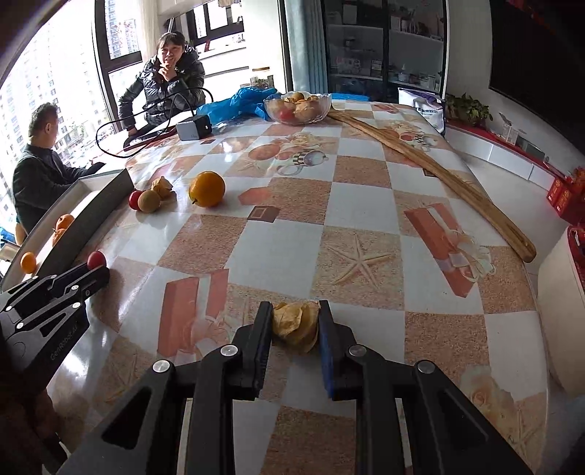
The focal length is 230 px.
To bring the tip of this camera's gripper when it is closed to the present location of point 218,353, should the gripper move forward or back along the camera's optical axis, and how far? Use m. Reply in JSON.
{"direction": "back", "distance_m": 0.057}

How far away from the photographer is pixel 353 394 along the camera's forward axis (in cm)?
6.2

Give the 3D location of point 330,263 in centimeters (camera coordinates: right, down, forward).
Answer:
(2.4, 0.9, 15.3)

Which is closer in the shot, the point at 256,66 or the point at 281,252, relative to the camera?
the point at 281,252

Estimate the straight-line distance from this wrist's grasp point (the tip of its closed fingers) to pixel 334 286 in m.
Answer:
0.030

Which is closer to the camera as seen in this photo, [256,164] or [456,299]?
[456,299]

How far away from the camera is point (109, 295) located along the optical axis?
14.4cm

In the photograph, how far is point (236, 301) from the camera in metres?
0.138

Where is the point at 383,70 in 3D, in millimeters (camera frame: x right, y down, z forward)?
(671, -1352, 1204)

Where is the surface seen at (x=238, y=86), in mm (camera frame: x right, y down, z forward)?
(-434, -1261, 1369)

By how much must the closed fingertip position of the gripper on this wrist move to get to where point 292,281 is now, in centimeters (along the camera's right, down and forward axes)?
(-0.3, -1.6, 1.7)

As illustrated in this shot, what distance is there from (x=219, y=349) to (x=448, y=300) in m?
0.140

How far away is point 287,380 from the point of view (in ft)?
0.342

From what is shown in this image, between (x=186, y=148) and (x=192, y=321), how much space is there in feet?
1.082

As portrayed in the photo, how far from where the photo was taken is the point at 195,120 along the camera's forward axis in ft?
1.100

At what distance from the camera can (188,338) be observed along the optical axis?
12.2 cm

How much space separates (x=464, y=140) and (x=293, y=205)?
1908 millimetres

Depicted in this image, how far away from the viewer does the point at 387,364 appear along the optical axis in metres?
0.066

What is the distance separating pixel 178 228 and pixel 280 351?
0.483ft

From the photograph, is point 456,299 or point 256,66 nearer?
point 456,299

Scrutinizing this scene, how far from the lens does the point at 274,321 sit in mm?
102

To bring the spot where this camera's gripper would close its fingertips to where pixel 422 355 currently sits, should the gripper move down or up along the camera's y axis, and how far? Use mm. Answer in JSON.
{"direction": "down", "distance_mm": 24}

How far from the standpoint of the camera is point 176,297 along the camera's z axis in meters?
0.142

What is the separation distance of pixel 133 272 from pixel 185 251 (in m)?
0.054

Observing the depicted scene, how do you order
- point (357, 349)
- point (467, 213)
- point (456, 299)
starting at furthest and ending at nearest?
1. point (467, 213)
2. point (456, 299)
3. point (357, 349)

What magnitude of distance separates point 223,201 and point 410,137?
1.003 ft

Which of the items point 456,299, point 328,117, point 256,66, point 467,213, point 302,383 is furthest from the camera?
point 256,66
